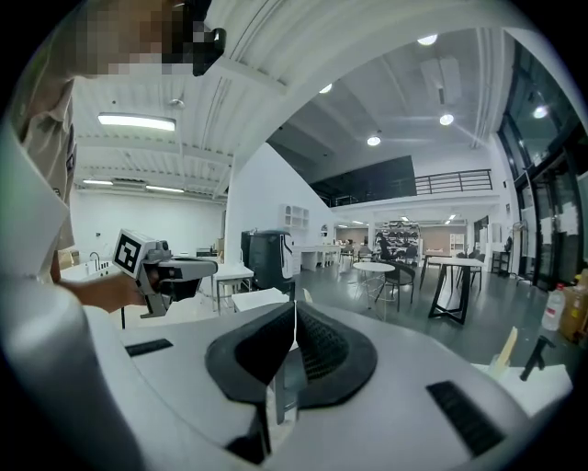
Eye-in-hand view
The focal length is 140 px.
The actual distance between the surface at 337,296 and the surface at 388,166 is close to 714.8 centimeters.
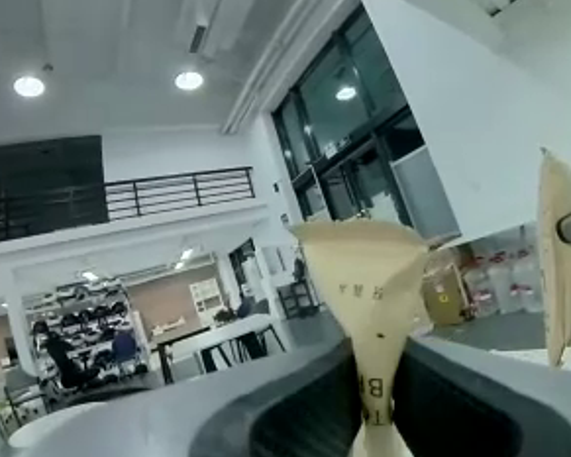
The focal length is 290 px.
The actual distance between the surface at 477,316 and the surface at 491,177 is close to 144.6 centimeters.
